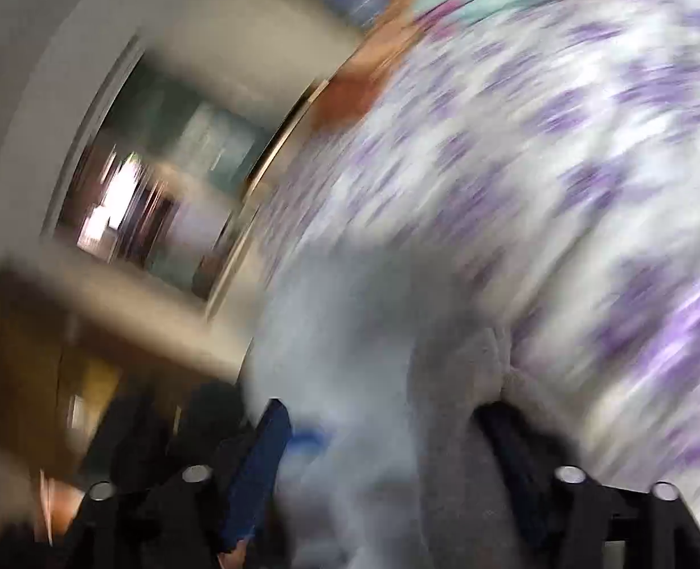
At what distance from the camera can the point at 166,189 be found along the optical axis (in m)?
1.76

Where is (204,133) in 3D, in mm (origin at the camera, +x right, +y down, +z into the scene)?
(-785, -808, 1651)

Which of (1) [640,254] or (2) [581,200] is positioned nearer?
(1) [640,254]

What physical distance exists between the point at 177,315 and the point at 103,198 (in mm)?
862

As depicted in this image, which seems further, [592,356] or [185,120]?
[185,120]

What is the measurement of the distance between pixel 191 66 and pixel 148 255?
3.656 ft

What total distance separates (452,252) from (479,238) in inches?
0.89

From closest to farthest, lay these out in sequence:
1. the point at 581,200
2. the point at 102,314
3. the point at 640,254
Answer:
the point at 640,254, the point at 581,200, the point at 102,314

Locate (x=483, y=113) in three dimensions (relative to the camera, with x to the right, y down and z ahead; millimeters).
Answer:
(115, -157, 275)

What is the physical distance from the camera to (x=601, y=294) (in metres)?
0.13

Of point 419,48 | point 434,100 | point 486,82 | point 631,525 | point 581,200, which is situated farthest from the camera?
point 419,48

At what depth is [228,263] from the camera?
183.2cm

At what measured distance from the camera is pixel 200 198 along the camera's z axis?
1.82 meters

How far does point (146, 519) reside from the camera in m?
0.06

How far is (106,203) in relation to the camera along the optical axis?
1.70 m

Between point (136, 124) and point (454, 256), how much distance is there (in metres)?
2.04

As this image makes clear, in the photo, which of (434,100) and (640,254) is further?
(434,100)

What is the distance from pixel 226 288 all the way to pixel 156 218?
61.6 centimetres

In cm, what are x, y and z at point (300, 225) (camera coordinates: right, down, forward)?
(-8.7, -10.3, 60.6)

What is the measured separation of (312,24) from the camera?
1.35 m

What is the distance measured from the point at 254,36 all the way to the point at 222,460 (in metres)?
1.81

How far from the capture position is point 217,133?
1.66 meters

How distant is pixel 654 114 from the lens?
0.421ft
